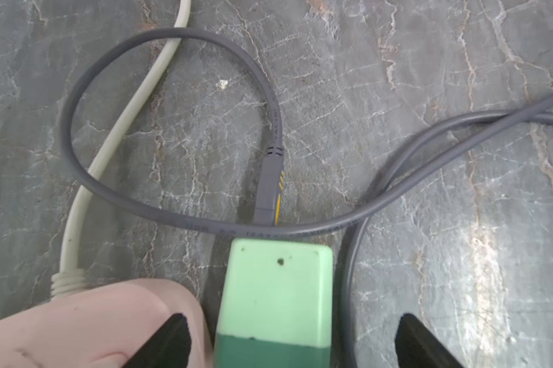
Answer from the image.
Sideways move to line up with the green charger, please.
Left by 5 mm
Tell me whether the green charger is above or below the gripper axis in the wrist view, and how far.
Up by 2 mm
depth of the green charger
Around 105 mm
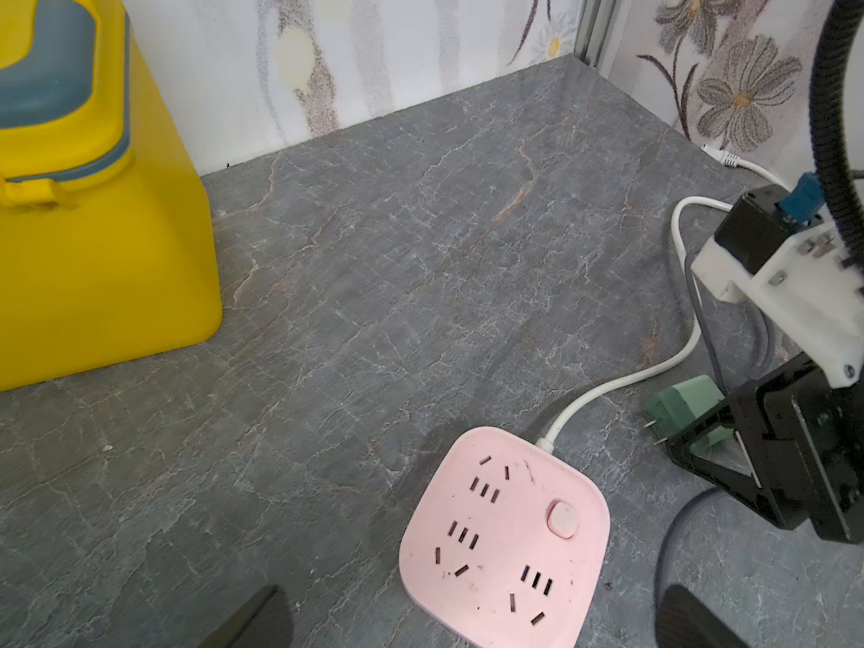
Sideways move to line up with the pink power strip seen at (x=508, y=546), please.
Right by 20 mm
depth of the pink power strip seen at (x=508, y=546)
Around 214 mm
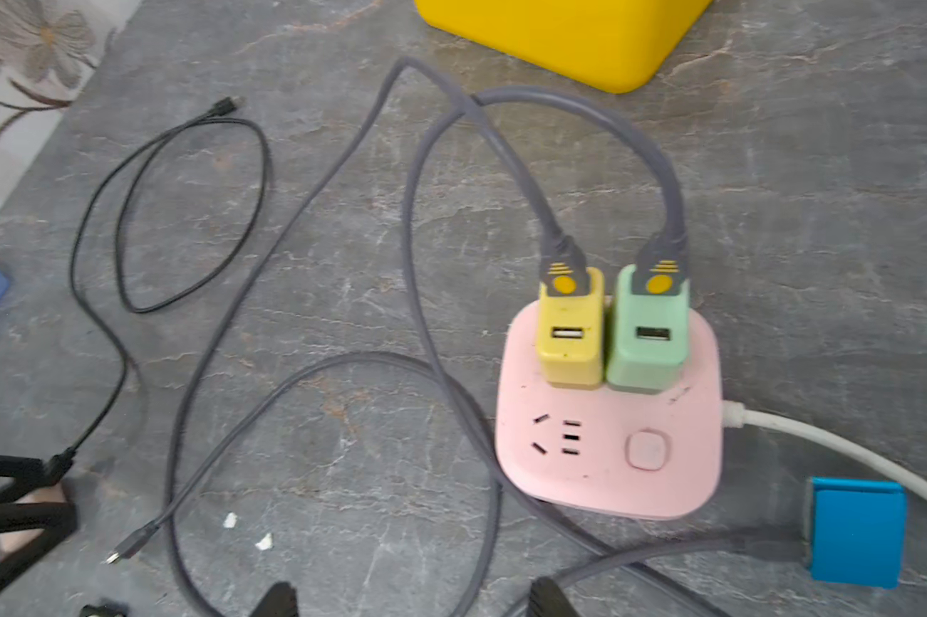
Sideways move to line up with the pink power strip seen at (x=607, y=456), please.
Right by 91 mm
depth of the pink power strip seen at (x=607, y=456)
Around 217 mm
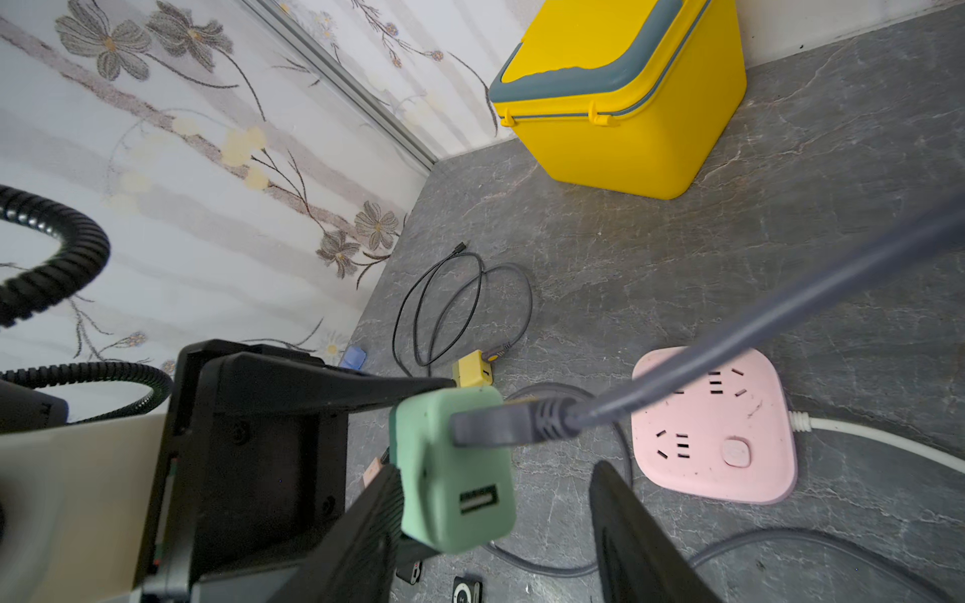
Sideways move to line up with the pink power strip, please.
Right by 153 mm
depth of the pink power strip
Around 233 mm
